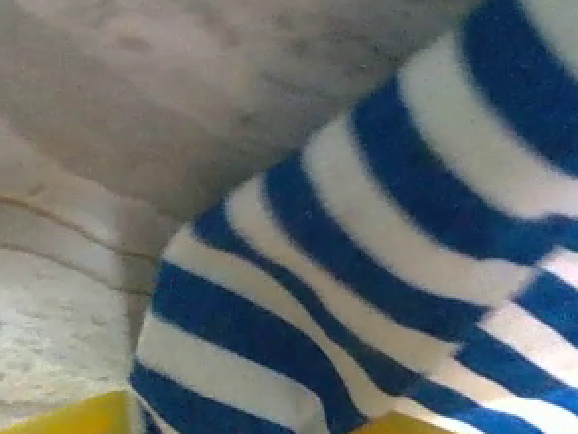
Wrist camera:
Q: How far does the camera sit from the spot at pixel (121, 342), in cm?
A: About 8.3 cm
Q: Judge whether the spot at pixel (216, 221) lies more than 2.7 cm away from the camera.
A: Yes
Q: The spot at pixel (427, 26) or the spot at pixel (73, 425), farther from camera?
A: The spot at pixel (73, 425)
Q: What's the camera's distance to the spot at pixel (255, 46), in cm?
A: About 5.5 cm
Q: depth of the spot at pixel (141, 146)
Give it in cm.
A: About 6.1 cm
